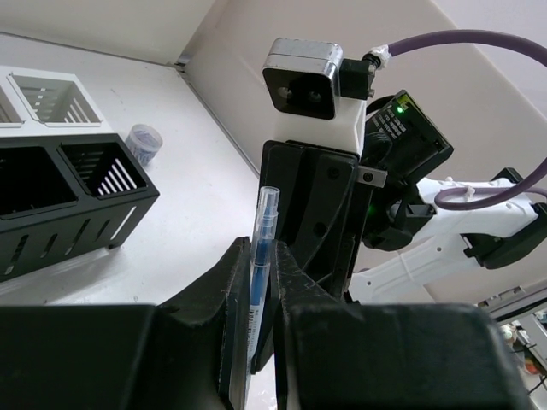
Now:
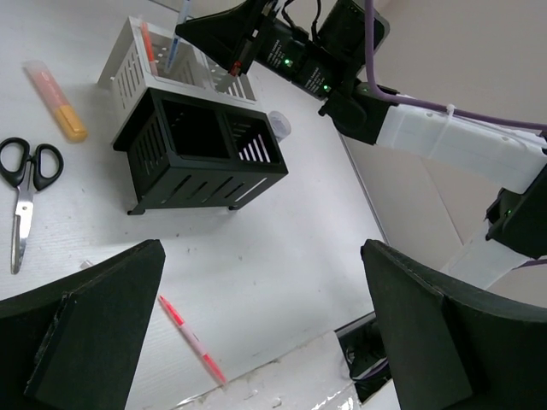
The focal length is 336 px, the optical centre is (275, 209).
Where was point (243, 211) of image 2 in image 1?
[127, 245]
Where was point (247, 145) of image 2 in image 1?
[107, 173]
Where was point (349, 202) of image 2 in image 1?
[247, 198]
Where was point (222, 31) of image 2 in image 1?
moved
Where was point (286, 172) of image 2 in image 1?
[158, 194]
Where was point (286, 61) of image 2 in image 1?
moved
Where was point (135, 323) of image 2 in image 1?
on the gripper
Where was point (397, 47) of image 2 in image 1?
[255, 30]
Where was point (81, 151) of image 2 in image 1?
out of view
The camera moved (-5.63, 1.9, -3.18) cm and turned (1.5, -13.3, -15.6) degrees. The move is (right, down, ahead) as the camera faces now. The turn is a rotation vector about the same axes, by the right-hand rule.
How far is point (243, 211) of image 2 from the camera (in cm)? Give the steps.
Match in image 1: (127, 245)
Lens distortion: small
With the camera's turn undone = (127, 245) rotated by (-1.5, 13.3, 15.6) degrees = (207, 223)
Shift in x = 207 - 243 = -36 px
Pixels from centre = 207 - 275 = -68 px
Depth = (focal length * move right - pixels from centre * move ahead) / shift = (336 * (-5.63) - (-68) * (-3.18)) / (-36) = (-1891.68 - 216.24) / (-36) = -2107.92 / (-36) = 58.6 cm
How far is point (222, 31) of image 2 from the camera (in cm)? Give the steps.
Match in image 1: it moved, so can't triangulate
Depth by eye: about 39.9 cm
